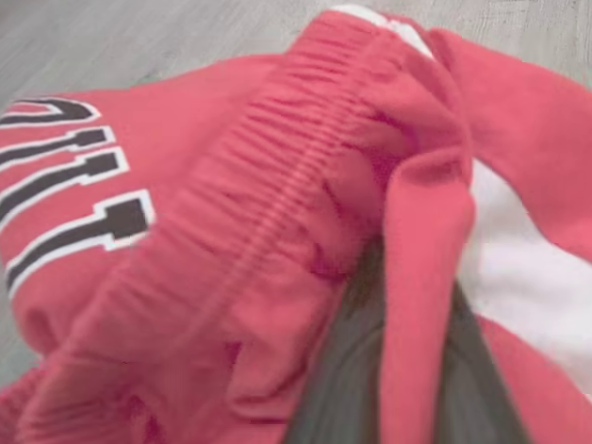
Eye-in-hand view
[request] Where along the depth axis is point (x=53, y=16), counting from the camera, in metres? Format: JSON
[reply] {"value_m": 1.209}
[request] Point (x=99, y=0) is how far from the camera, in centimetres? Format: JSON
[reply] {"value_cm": 119.9}
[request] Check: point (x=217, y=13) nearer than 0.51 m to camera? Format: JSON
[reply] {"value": false}
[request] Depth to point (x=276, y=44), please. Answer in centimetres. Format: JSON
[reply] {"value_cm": 92.8}
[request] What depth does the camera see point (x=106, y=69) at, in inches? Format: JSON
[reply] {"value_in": 40.1}
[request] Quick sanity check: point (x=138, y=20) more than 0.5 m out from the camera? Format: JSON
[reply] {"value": true}
